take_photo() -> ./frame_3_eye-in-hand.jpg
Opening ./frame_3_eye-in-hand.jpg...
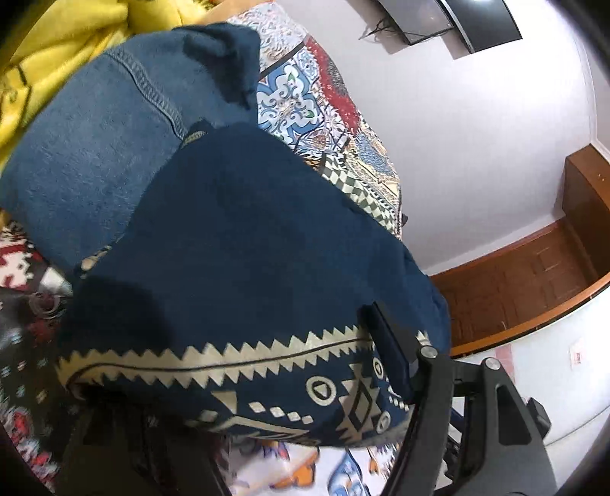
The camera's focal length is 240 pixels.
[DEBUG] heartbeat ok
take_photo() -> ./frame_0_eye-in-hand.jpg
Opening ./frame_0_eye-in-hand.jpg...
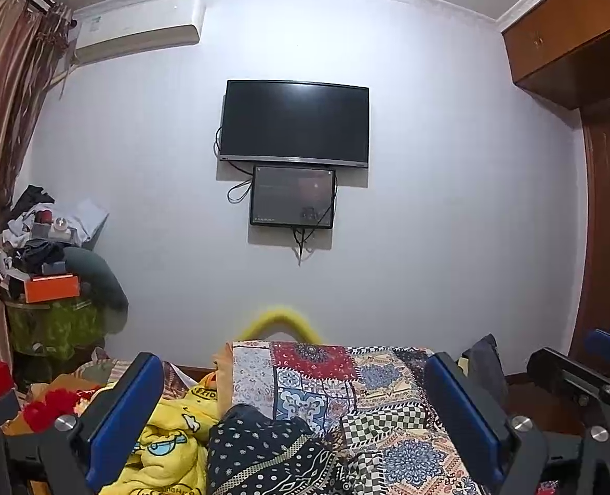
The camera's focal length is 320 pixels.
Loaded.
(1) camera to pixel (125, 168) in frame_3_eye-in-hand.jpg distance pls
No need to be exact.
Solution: 11 cm.
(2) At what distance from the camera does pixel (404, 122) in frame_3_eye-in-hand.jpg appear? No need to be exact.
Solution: 112 cm.
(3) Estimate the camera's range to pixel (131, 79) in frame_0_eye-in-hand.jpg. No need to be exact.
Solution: 149 cm.
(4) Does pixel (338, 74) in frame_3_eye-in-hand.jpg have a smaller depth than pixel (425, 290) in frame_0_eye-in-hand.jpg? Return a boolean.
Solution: True
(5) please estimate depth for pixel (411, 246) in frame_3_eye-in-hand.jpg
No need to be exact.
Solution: 194 cm.
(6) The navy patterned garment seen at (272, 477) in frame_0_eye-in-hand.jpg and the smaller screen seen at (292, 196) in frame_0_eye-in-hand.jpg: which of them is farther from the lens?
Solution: The smaller screen.
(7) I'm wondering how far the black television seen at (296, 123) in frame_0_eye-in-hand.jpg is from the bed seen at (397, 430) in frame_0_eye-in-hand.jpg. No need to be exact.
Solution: 138 cm.
